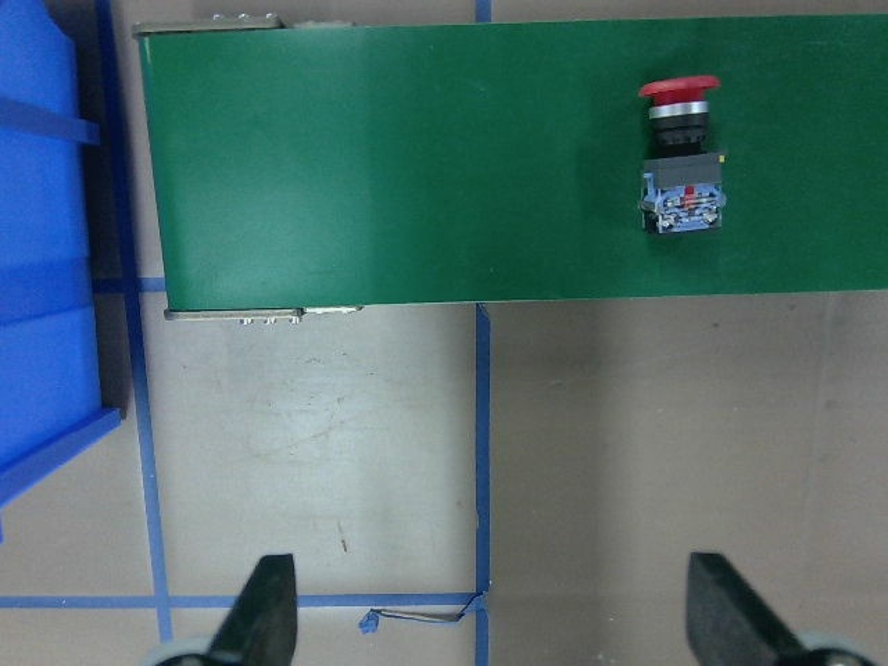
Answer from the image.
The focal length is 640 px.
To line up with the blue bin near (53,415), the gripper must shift left.
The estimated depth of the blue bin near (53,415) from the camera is 0.389 m.
